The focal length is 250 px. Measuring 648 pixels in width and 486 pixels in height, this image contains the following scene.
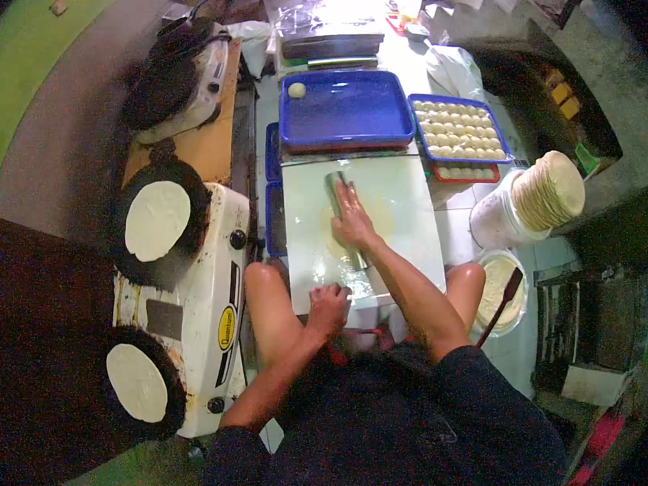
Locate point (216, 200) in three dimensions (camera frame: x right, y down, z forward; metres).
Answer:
(-0.263, -0.106, 0.566)

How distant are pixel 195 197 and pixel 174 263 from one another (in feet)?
0.569

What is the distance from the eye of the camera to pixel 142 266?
0.527 metres

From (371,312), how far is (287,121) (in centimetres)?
79.7

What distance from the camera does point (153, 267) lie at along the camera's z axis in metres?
0.530

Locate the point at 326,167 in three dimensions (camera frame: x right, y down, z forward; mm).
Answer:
(7, -203, 652)

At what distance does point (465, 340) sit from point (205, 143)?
825 mm

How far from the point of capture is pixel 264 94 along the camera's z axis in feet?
3.994

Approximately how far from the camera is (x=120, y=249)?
0.519m

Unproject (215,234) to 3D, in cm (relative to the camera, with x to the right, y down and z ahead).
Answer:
(-25.5, -2.1, 55.2)

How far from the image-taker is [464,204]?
1.083 m

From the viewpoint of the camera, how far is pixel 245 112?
3.999 feet

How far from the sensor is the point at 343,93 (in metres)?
0.638

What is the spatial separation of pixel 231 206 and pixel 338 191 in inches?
10.49

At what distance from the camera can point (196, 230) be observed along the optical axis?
0.549m

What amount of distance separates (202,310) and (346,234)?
370 millimetres

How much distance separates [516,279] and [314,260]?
0.704 meters

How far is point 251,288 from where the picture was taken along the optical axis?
57.8 centimetres
